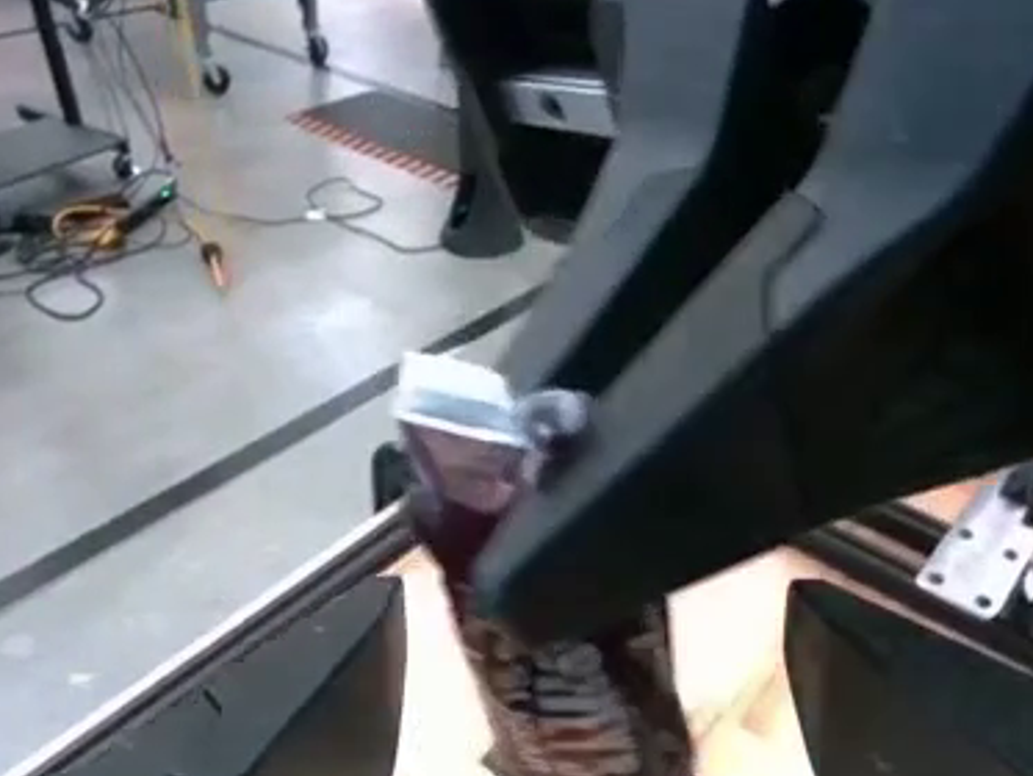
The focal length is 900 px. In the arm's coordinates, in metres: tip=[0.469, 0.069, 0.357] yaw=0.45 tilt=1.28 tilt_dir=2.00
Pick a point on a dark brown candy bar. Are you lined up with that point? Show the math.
Dark brown candy bar: pixel (560, 680)
Spot straight below the gripper: (600, 616)
Error right in the image ≈ -0.006 m
Error up in the image ≈ -0.012 m
Image right, in the arm's axes = (cos(yaw), sin(yaw)) = (cos(0.45), sin(0.45)) = (0.900, 0.435)
Image up, in the arm's axes = (-sin(yaw), cos(yaw)) = (-0.435, 0.900)
Move = error right × image right + error up × image up = -0.006 × (0.900, 0.435) + (-0.012) × (-0.435, 0.900) = (0.000, -0.013) m
Goal = tip + move = (0.469, 0.069) + (0.000, -0.013) = (0.469, 0.056) m
Length of the move = √(0.000² + (-0.013)²) = 0.013 m
Lined up (within 0.02 m)? 0.013 < 0.02, so yes
